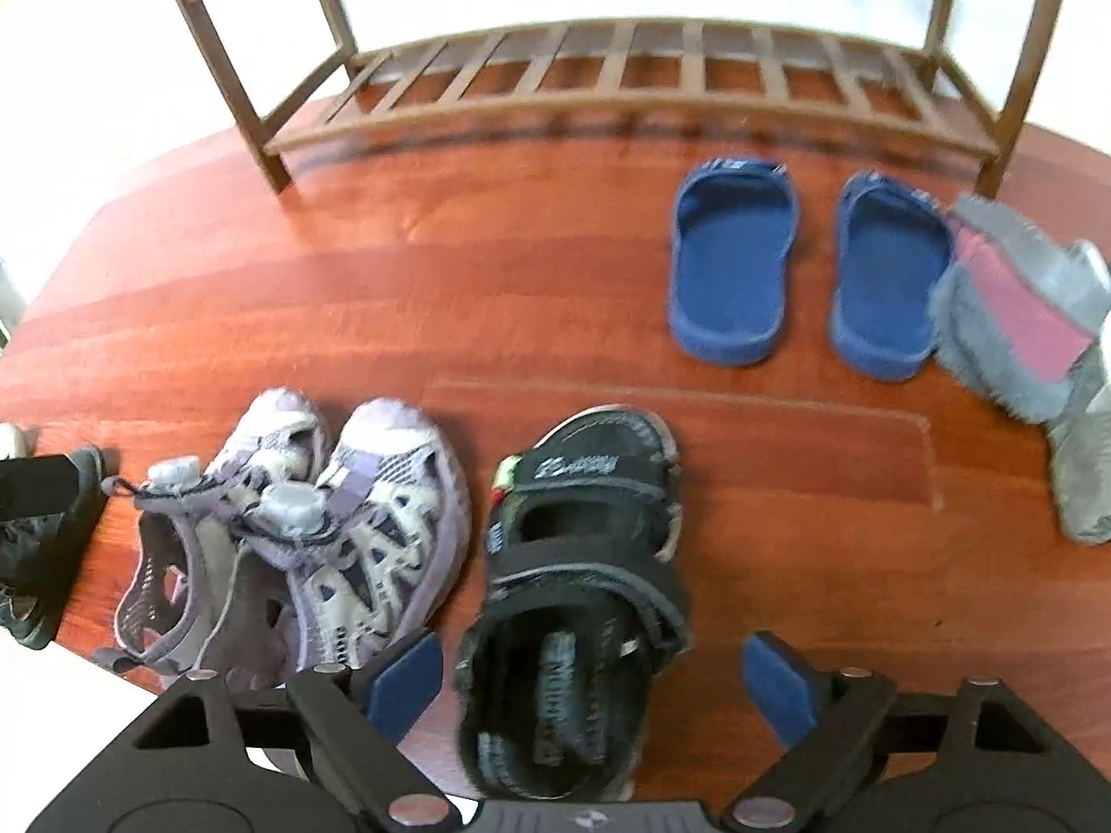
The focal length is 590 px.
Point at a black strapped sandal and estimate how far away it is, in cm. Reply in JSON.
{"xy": [580, 593], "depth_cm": 18.6}
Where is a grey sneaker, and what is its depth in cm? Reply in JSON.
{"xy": [1085, 412], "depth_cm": 23.6}
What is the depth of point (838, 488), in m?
0.288
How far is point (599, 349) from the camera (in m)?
0.339
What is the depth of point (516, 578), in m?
0.197
